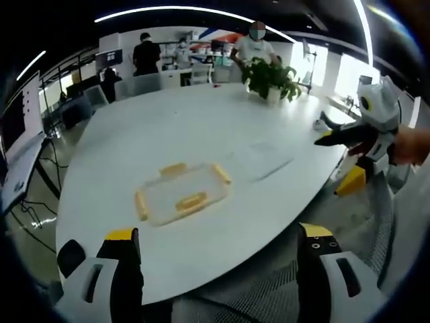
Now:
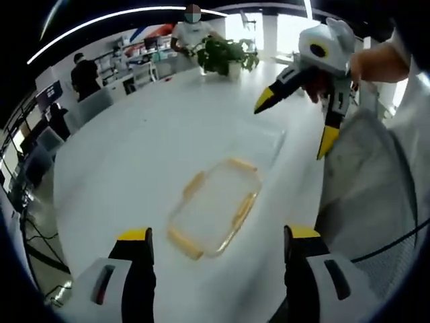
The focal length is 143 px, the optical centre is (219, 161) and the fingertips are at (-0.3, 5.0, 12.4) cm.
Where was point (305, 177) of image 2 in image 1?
[275, 208]
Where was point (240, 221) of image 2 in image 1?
[186, 212]
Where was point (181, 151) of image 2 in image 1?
[185, 146]
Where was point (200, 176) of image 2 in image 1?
[180, 166]
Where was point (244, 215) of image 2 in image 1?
[191, 209]
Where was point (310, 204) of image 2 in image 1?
[266, 230]
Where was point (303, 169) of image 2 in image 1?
[280, 200]
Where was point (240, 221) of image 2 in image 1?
[185, 211]
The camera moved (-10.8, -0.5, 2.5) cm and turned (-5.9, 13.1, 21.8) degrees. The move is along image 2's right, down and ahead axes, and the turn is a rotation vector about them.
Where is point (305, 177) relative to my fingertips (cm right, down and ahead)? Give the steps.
Same point in image 1: (275, 208)
Lens distortion: too large to triangulate
Depth ~ 26.3 cm
Right of the camera ~ 18.4 cm
Down from the camera ~ 3.4 cm
From the fingertips = (right, down, depth) - fingertips = (18.4, 3.4, 26.3) - (-0.3, 5.0, 12.4) = (18.7, -1.6, 13.9) cm
Would the fingertips close on that exact spot? no
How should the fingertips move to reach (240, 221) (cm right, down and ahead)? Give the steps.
Same point in image 1: (186, 212)
Lens distortion: small
With the camera's turn undone = (186, 212) rotated by (5.9, -13.1, -21.8) degrees = (172, 214)
Parallax in x = 172 - 240 = -68 px
Pixels from centre = 172 - 219 = -47 px
Depth = (focal length * move right - pixels from centre * move ahead) / parallax = (143 * (-10.8) - (-47) * 2.5) / (-68) = (-1544.4 - (-117.5)) / (-68) = -1426.9 / (-68) = 21.0 cm
Right of the camera ~ 3.4 cm
Down from the camera ~ 9.4 cm
From the fingertips = (right, down, depth) - fingertips = (3.4, 9.4, 21.0) - (-0.3, 5.0, 12.4) = (3.7, 4.4, 8.6) cm
Would the fingertips close on that exact spot? no
